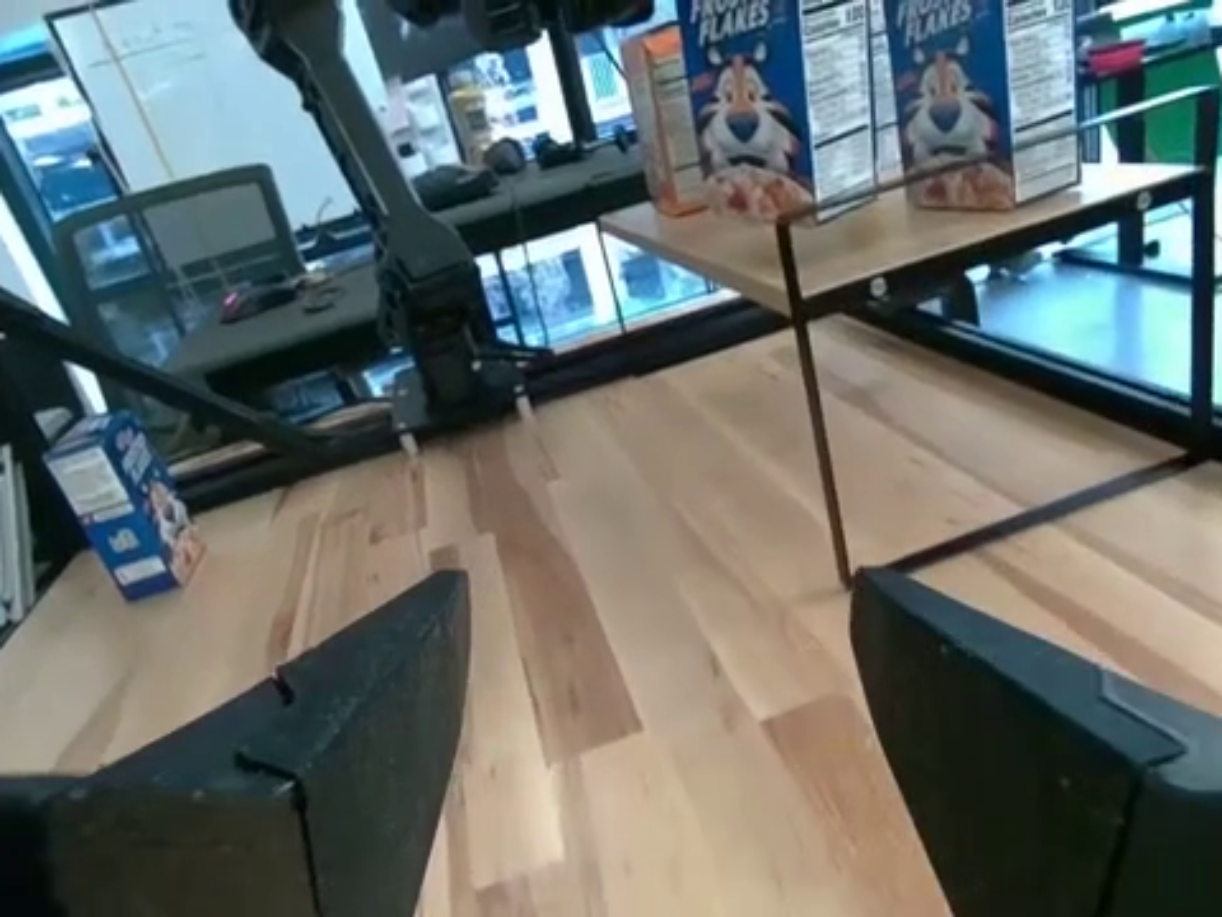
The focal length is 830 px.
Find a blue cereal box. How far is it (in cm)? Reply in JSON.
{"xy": [777, 72], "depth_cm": 34.1}
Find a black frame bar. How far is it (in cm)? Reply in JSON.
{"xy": [851, 296], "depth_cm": 34.5}
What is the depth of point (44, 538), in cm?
70.7
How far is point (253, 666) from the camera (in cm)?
47.8
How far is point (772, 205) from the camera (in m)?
0.373
